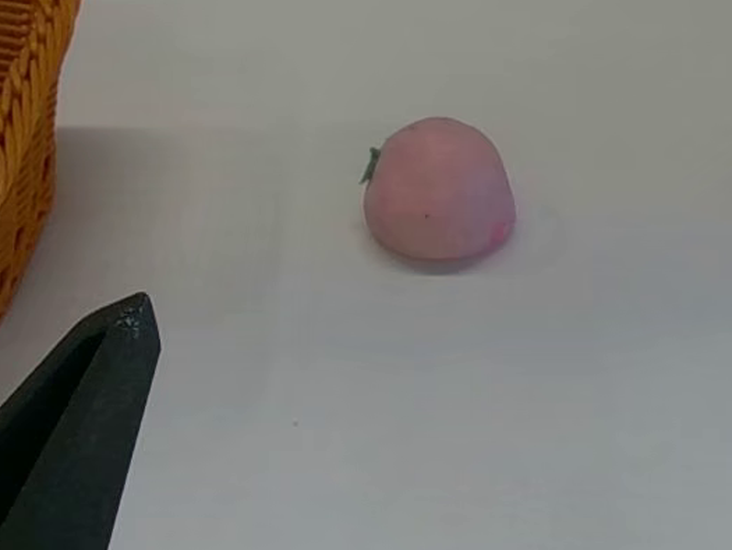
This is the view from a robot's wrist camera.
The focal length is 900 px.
true distance the peach near column 438, row 190 to the table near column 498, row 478:
128 mm
width of the peach:
68 mm
the table range from camera:
341 mm
the peach depth (from camera):
388 mm
